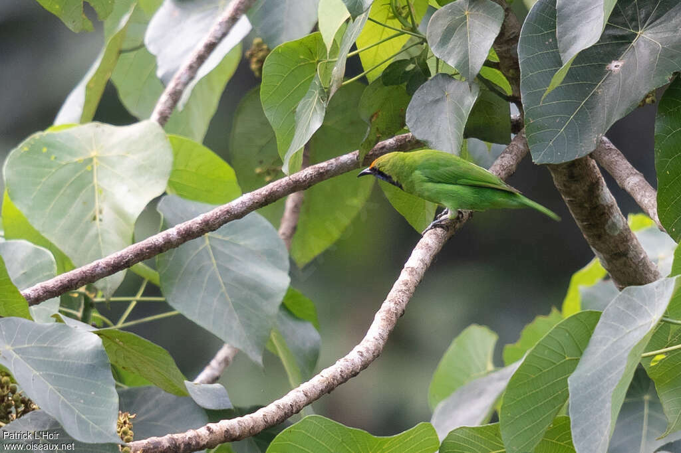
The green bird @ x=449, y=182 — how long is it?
18.2 cm.
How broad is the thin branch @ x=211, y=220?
1.4 cm.
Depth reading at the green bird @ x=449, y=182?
97.9 cm.
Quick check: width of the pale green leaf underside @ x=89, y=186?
14.3 cm.
